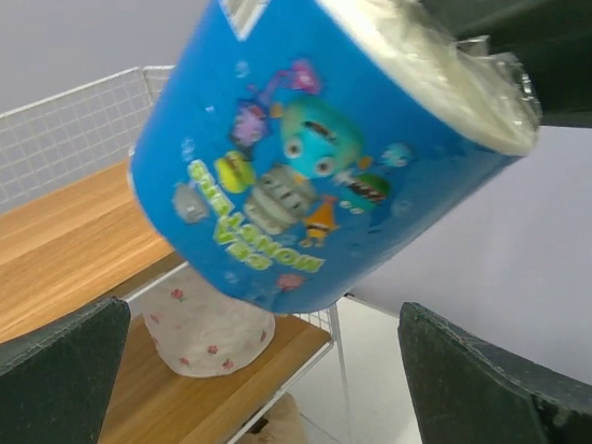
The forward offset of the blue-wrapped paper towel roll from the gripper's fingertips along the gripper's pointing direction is 0.7 inches.
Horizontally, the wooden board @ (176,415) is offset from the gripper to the left.
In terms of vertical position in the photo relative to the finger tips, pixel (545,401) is further down.
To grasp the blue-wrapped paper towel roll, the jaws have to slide right.
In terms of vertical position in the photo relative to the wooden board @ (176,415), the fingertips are further up.
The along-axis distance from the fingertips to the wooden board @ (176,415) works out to 2.2 inches.
